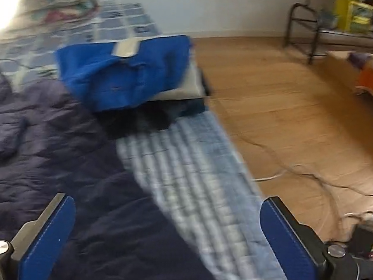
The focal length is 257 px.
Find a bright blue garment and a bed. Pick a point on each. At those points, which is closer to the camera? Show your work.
Bright blue garment: at (130, 73), depth ≈ 53.5 cm
Bed: at (196, 168), depth ≈ 45.8 cm
Comparison: 45.8 < 53.5
Closer to the camera: bed
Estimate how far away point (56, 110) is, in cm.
48.6
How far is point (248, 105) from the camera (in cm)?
123.2
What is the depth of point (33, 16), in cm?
108.0
